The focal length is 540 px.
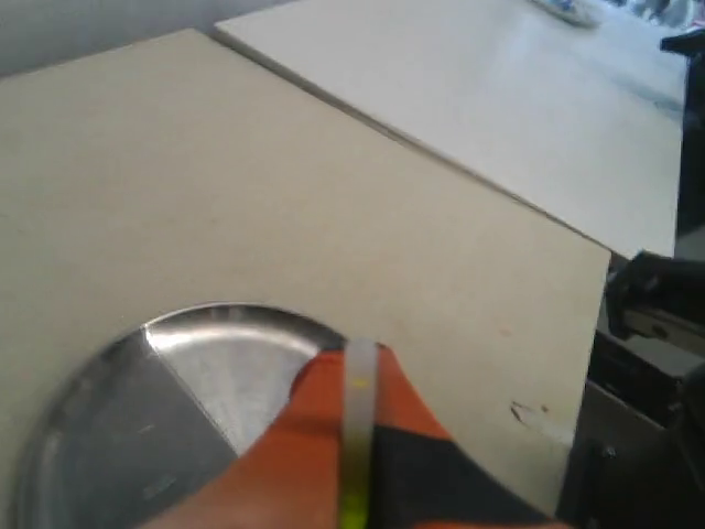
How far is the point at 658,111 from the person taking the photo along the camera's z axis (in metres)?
1.026

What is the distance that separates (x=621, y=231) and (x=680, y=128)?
1.463 feet

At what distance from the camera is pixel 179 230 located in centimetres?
49.1

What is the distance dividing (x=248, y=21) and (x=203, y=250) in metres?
0.479

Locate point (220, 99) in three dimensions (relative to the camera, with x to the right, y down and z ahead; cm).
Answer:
(-15.9, -17.2, 66.7)

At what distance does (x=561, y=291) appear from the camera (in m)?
0.576

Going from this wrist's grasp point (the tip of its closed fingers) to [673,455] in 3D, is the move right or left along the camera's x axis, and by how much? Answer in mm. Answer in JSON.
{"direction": "right", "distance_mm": 202}

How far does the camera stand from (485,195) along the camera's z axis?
0.670m

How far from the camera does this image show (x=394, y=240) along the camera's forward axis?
56.2 centimetres

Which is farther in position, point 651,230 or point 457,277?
point 651,230

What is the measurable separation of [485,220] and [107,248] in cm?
40.1

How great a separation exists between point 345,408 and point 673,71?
1.424 meters

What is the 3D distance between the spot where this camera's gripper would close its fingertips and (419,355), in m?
0.353

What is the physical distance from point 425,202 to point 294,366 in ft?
0.930

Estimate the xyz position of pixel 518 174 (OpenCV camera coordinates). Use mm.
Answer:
(220, -86, 716)

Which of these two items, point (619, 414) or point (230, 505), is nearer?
point (230, 505)

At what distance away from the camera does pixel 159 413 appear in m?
0.363

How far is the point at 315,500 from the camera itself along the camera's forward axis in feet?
0.208

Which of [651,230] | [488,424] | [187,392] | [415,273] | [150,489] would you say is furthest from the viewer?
[651,230]

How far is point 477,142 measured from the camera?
2.451ft

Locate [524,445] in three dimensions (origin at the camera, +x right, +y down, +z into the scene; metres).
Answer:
(0.136, 0.161, 0.428)

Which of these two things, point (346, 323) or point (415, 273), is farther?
point (415, 273)

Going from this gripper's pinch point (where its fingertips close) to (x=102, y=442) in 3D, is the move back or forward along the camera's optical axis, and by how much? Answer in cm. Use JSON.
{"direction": "forward", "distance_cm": 21.9}

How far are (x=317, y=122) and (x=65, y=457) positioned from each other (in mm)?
474

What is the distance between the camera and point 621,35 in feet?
4.387

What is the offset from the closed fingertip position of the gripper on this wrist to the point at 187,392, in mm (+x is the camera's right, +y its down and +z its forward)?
(-115, 74, 259)

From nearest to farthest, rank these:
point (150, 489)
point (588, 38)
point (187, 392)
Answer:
point (150, 489) → point (187, 392) → point (588, 38)
